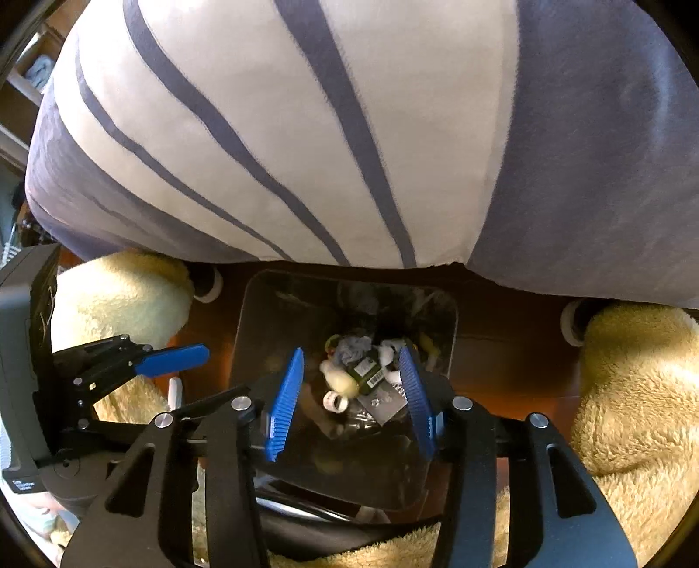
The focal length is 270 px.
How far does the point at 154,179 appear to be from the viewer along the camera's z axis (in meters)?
0.111

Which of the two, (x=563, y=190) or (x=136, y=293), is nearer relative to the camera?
(x=563, y=190)

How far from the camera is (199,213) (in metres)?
0.153

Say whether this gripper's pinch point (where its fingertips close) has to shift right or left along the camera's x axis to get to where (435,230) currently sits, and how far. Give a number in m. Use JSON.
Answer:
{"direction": "right", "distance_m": 0.042}

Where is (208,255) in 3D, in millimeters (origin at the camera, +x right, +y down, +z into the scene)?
(-154, -35, 265)

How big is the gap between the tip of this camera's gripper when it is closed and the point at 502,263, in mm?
107

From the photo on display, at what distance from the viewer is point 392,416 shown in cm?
37.4

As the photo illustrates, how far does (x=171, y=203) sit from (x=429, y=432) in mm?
184

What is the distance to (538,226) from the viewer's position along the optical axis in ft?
0.304

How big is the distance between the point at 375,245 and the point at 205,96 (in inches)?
5.04

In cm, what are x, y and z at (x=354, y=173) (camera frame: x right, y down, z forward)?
(0.2, -4.3, 9.5)

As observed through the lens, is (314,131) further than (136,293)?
No

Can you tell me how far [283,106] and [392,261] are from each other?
0.140 meters

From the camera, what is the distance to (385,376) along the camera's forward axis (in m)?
0.383

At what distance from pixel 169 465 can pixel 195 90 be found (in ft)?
0.363

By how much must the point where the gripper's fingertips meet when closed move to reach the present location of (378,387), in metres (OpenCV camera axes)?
(0.043, 0.114, 0.255)

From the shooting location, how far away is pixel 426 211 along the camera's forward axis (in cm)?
11.1

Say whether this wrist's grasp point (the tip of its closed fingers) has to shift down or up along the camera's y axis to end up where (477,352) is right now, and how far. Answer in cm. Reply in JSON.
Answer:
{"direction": "down", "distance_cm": 6.7}

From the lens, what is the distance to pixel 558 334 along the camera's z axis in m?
0.352

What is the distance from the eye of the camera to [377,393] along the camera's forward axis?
1.259 ft

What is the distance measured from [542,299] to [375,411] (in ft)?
1.096

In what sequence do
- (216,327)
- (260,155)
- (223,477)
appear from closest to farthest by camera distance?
(223,477)
(260,155)
(216,327)

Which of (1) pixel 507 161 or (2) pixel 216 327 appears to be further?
(2) pixel 216 327

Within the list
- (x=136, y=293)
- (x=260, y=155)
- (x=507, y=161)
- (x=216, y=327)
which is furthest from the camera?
(x=216, y=327)

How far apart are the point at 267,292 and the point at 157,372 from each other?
0.145 metres

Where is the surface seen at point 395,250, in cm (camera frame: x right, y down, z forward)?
(3.0, -2.4, 17.1)

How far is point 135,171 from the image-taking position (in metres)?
0.102
